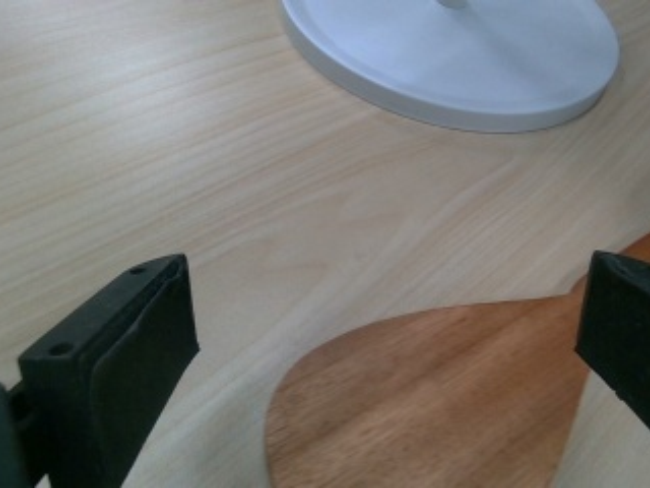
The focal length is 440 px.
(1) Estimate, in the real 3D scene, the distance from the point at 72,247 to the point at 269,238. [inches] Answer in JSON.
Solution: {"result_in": 3}
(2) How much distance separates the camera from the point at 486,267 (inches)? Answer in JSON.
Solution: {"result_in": 7}
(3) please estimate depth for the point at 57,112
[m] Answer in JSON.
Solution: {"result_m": 0.20}
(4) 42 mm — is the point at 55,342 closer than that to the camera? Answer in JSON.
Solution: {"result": false}
